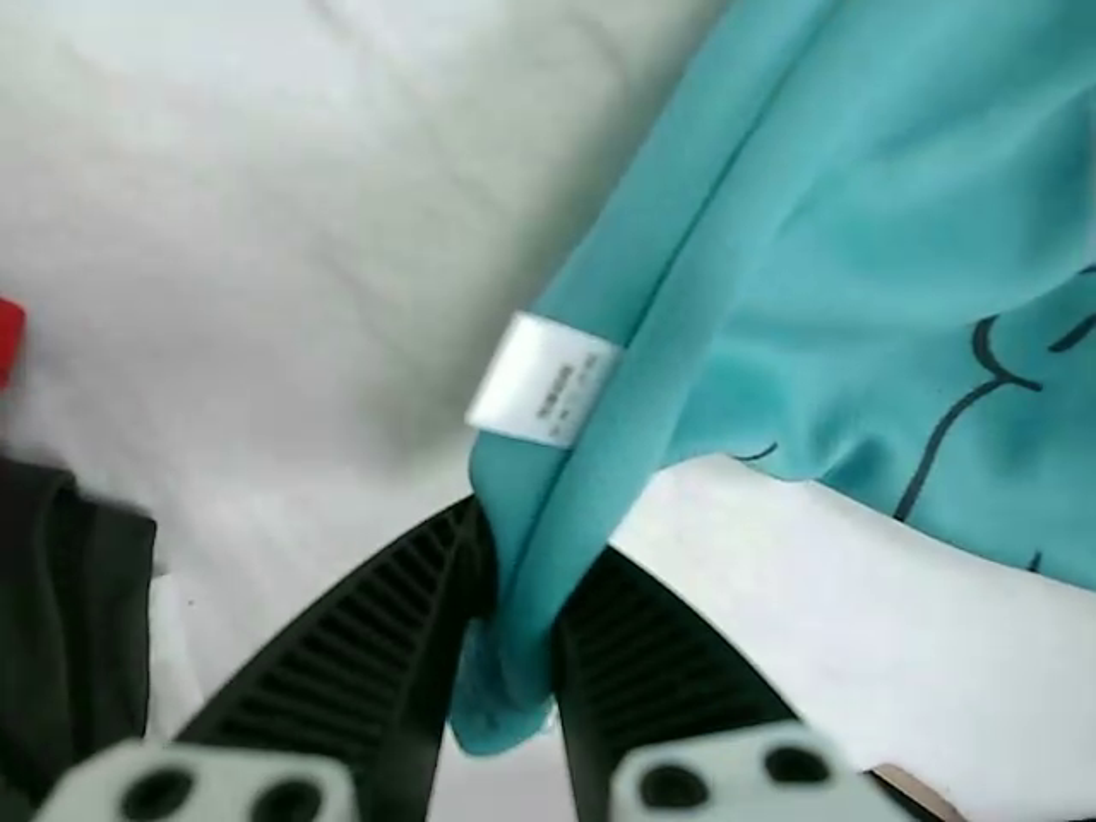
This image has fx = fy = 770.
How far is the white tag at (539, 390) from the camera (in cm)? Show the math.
Physical size ≈ 1.7 cm
Endpoints: (518, 437), (569, 327)
Size in the image = √((569 - 518)² + (437 - 327)²) = 121 px
Depth = focal length × physical size / size in the image = 770 × 1.7 / 121 = 10.8 cm
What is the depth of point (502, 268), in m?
0.139
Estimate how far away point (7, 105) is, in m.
0.123
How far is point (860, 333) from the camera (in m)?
0.141
